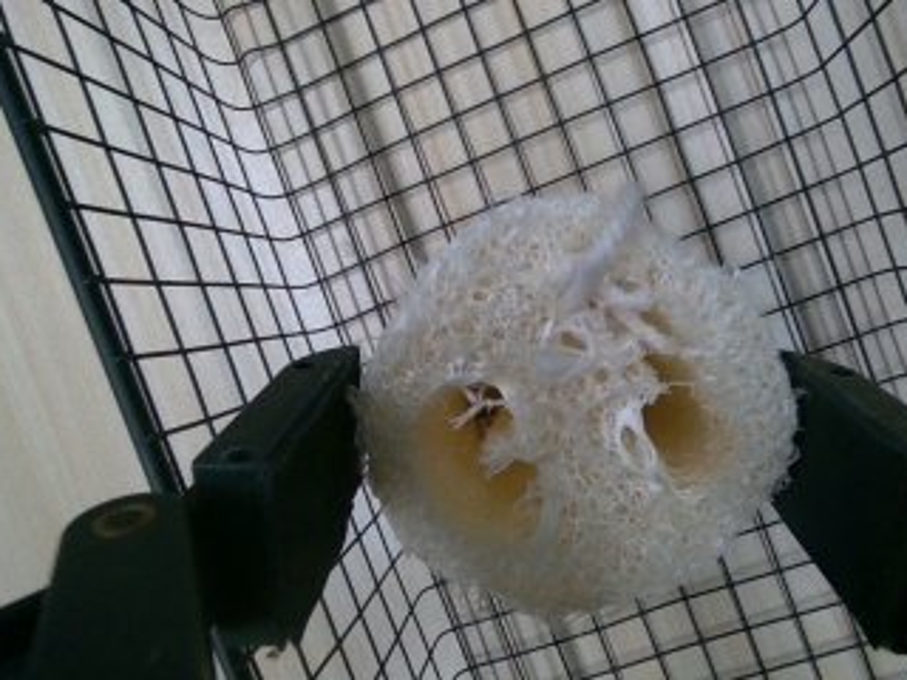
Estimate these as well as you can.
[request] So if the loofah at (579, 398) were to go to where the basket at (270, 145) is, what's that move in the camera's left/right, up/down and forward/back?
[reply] 74 mm left, 62 mm up, 100 mm forward
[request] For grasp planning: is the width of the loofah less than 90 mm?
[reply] Yep
